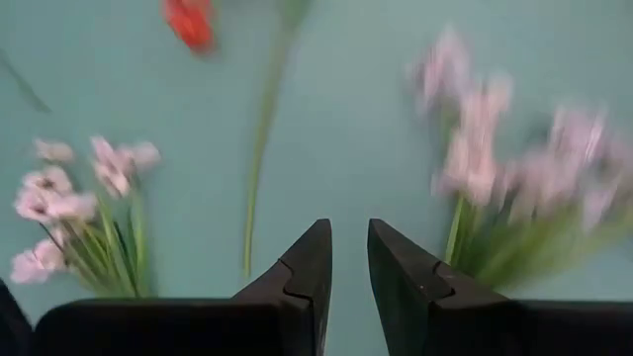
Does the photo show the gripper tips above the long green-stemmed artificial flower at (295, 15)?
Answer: no
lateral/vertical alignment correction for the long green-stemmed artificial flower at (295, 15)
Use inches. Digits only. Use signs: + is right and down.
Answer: [-1.1, -3.4]
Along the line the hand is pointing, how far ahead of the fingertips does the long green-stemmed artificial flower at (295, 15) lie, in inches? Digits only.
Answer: 6.3
